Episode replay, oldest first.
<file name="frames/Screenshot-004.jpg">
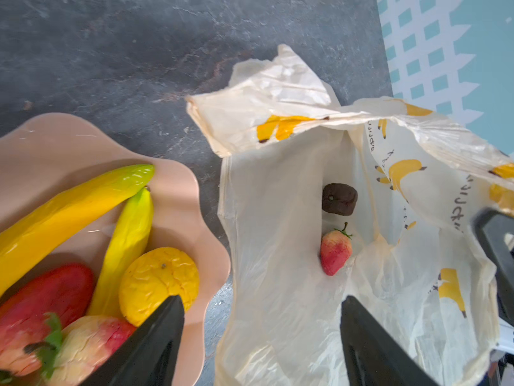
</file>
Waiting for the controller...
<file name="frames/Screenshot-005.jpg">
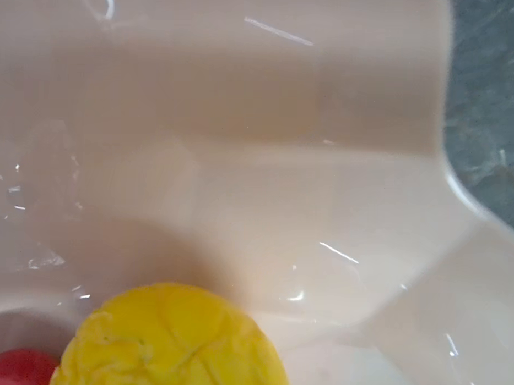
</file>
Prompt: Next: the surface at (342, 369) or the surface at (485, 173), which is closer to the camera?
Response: The surface at (342, 369).

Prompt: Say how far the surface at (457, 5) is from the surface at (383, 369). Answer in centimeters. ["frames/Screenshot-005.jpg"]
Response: 10.5 centimetres.

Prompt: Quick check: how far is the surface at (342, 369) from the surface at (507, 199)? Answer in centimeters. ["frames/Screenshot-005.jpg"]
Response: 8.4 centimetres.

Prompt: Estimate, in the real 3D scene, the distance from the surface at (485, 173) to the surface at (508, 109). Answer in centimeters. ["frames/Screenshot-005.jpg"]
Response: 2.0 centimetres.

